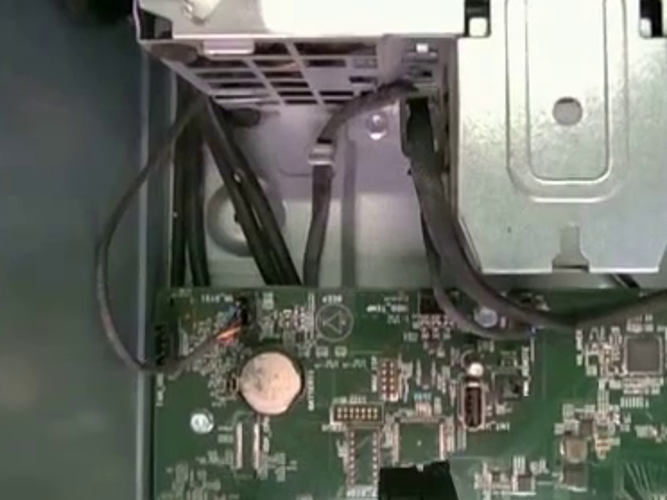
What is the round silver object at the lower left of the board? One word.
Battery
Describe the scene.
The inside of an open electronic device is seen from above, with a green circuit board across the lower part and metal housings above it. Dark cables run between the metal parts and the board, and a round silver coin battery sits on the board. A plain dark grey-green surface fills the left side.
If I'm looking through this camera, how far away is the motherboard at (x=524, y=411)?
23.5 centimetres
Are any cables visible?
Yes, several dark ones.
